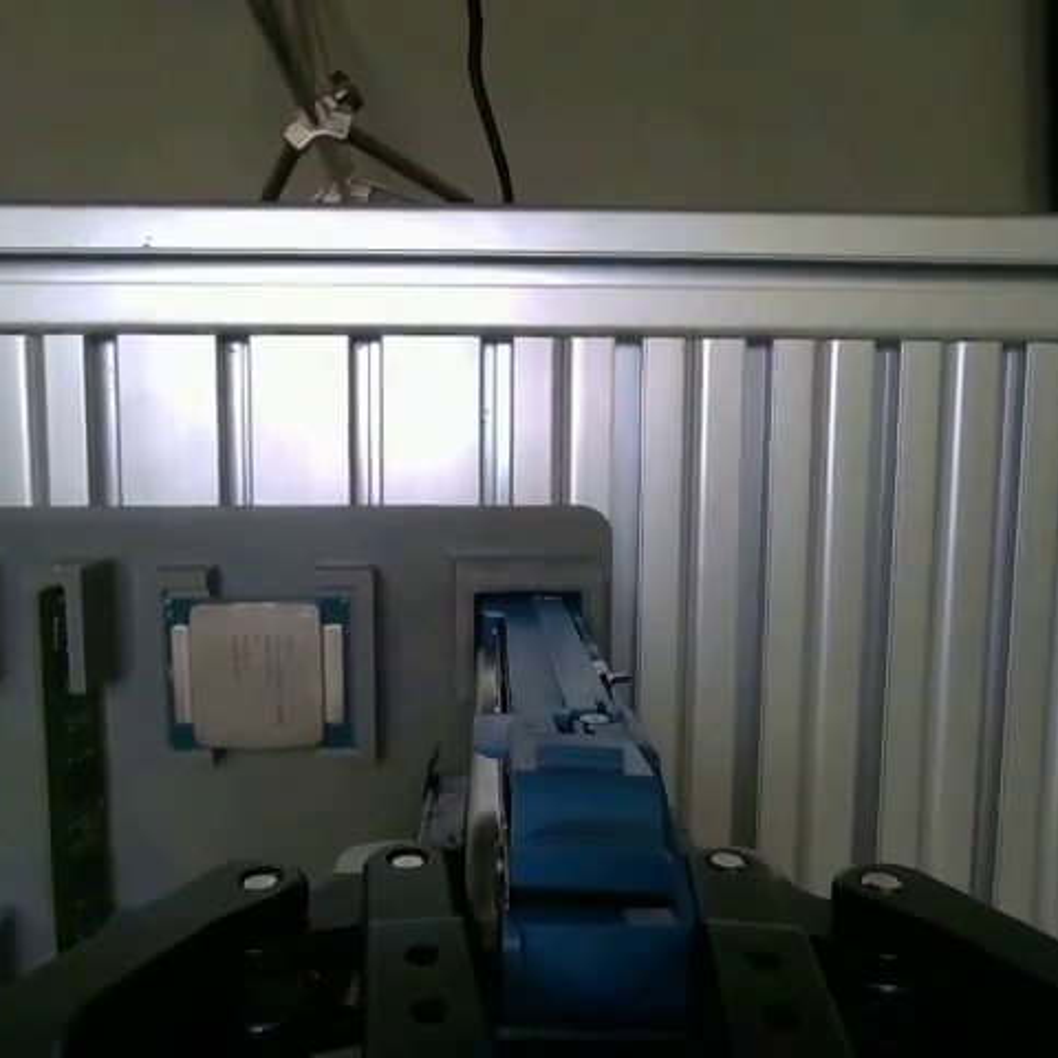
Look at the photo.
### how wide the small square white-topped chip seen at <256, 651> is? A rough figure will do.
38 millimeters

